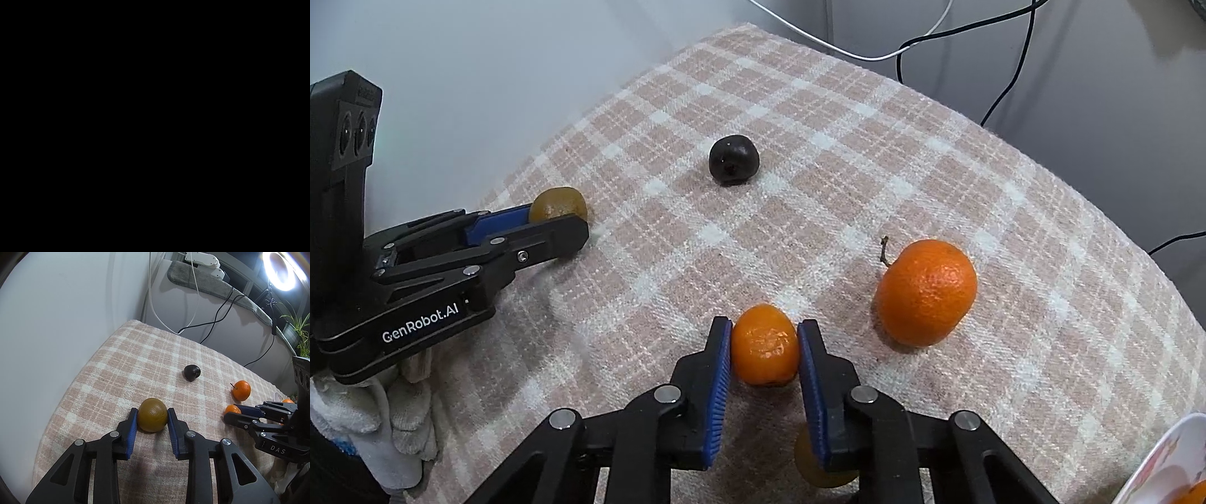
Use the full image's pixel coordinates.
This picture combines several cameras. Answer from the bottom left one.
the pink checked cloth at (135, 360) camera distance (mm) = 175
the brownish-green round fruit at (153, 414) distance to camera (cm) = 10
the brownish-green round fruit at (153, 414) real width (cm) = 3
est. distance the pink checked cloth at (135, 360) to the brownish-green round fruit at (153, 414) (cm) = 10
